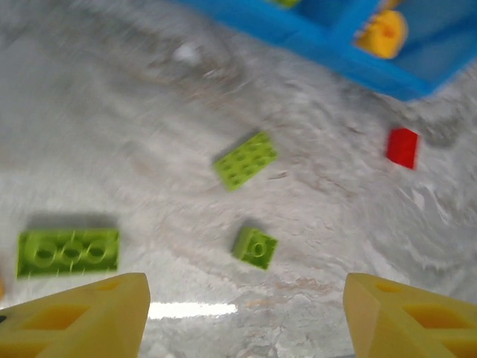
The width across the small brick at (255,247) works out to 1.5 inches.
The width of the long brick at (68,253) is 1.2 inches.
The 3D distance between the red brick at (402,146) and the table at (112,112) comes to 13.1 inches.
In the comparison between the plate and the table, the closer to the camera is the table.
